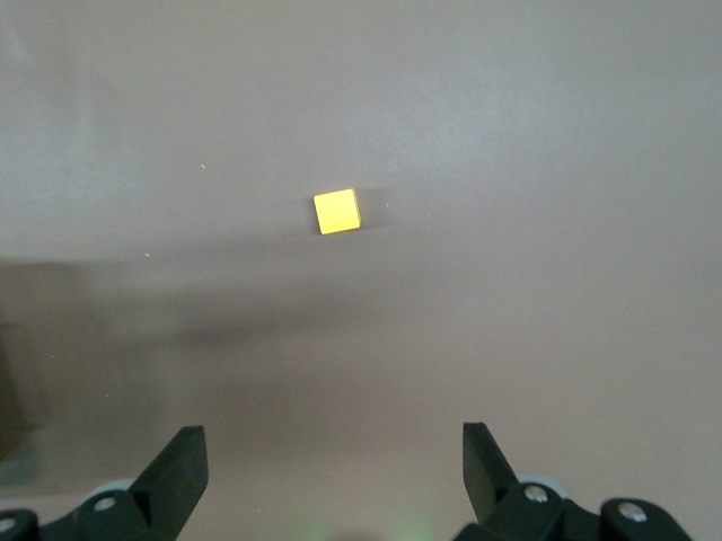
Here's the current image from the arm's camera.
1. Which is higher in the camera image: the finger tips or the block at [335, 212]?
the block at [335, 212]
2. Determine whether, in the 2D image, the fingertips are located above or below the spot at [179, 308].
below
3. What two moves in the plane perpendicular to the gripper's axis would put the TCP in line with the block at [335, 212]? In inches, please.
left: 0.8 inches, then up: 3.5 inches
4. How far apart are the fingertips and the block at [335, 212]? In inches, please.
~16.3 inches
